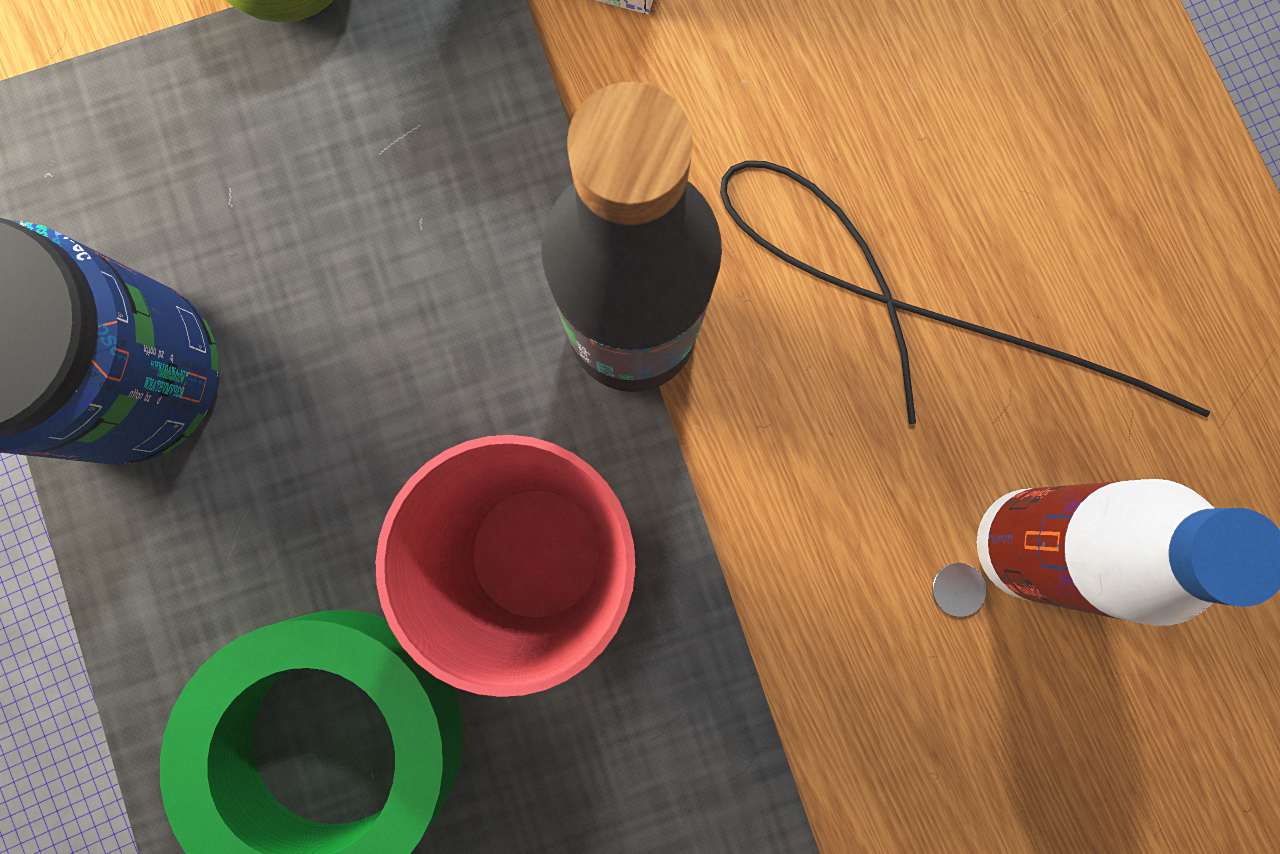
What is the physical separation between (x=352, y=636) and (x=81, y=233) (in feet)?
0.786

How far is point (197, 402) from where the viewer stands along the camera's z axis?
442 millimetres

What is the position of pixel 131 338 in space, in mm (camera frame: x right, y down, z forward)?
(-194, -34, 378)

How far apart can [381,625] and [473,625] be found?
0.056 metres

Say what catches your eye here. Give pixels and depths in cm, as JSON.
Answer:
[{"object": "bottle", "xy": [631, 239], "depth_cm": 26.5}]

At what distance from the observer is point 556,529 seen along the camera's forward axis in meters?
0.452

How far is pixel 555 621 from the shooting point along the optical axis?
433mm

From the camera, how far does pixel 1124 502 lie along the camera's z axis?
13.51 inches

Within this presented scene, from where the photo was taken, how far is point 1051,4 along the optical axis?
48.4 centimetres

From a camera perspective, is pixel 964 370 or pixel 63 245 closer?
pixel 63 245

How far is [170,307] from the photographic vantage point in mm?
422

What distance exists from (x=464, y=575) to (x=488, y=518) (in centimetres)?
3.2

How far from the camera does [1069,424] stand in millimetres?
465

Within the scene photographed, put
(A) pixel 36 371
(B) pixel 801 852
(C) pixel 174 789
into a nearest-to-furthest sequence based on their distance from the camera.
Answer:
(A) pixel 36 371
(C) pixel 174 789
(B) pixel 801 852

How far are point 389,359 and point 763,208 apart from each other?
0.629 ft

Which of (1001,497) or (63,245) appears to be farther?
(1001,497)

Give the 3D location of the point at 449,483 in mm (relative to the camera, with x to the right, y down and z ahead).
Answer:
(-72, 21, 375)

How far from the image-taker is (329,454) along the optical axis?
459 mm
